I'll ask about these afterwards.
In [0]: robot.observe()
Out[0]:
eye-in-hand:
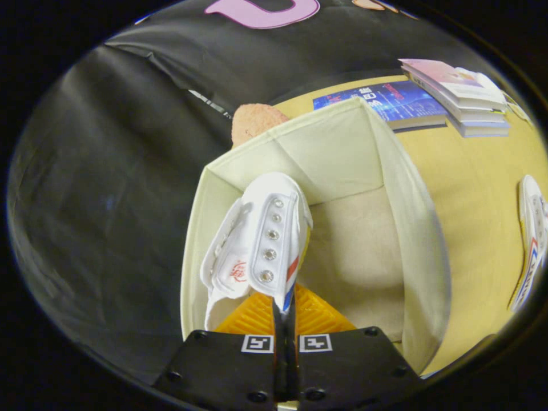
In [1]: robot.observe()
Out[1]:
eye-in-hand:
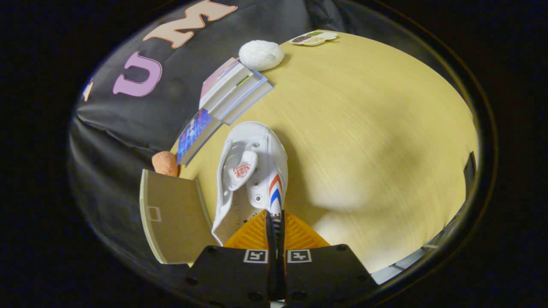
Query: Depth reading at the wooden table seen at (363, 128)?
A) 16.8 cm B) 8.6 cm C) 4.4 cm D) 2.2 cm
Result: A) 16.8 cm
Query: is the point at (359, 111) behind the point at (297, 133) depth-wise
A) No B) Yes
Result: A) No
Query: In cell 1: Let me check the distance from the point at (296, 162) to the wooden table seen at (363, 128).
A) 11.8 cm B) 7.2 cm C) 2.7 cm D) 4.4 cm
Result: A) 11.8 cm
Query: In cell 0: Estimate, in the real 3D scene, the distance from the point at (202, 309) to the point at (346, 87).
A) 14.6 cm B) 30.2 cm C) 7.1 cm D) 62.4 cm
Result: D) 62.4 cm
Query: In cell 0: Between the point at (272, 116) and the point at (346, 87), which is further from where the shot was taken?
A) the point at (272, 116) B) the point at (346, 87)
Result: B) the point at (346, 87)
